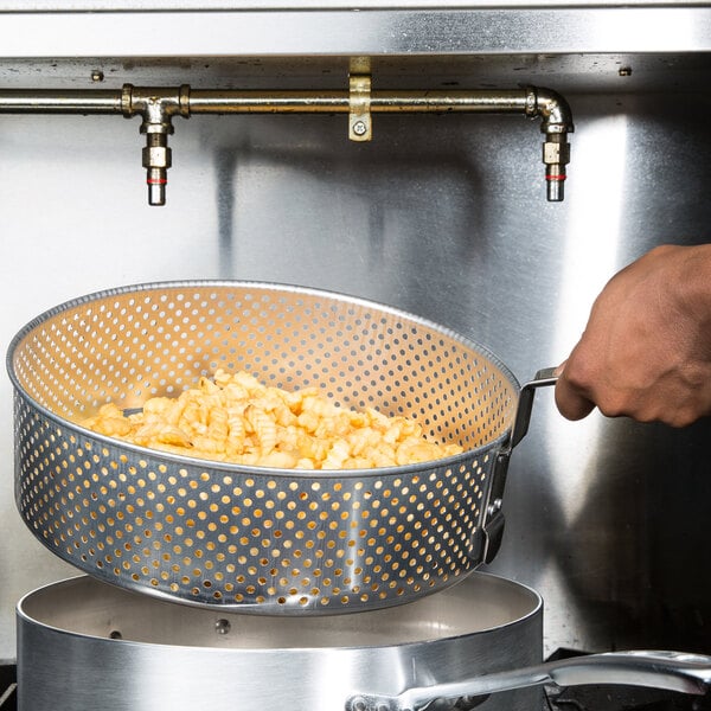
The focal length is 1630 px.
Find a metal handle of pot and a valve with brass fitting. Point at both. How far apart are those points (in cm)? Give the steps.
Metal handle of pot: pixel (499, 474), depth ≈ 98.3 cm
Valve with brass fitting: pixel (157, 130), depth ≈ 110.4 cm
Offset across the image ≈ 31.5 cm
Depth offset = 110.4 - 98.3 = 12.1 cm
Distance = √(offset across the image² + depth offset²) = √(31.5² + 12.1²) = 33.7 cm
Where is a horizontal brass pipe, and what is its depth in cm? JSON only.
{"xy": [344, 101], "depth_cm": 108.5}
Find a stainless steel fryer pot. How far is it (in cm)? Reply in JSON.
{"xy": [258, 504], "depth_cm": 89.3}
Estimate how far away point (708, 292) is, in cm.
92.3
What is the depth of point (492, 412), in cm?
106.0
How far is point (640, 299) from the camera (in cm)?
95.2
